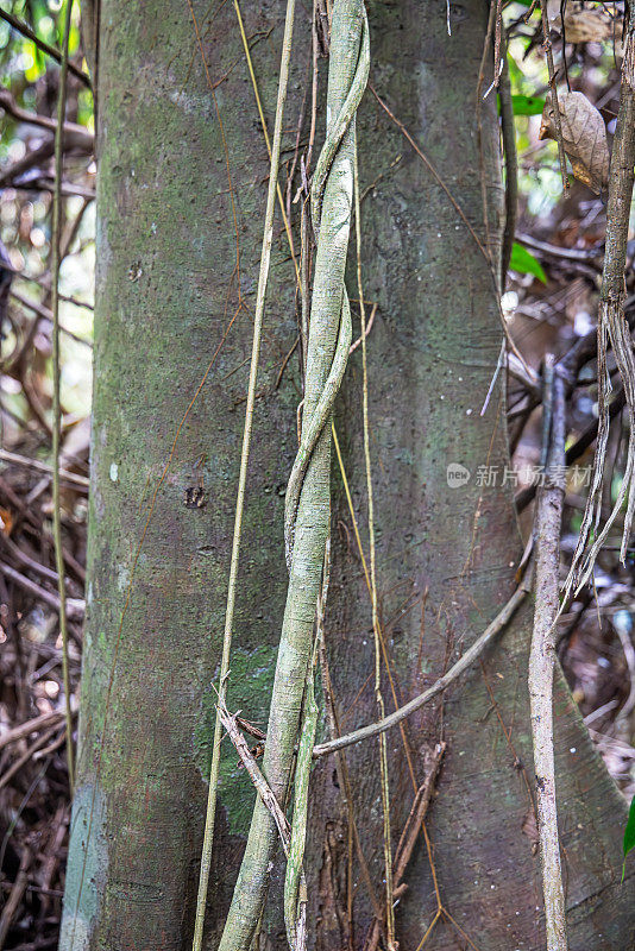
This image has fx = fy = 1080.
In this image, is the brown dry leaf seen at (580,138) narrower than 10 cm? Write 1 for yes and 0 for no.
1
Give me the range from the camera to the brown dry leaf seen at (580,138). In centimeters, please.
106 cm.
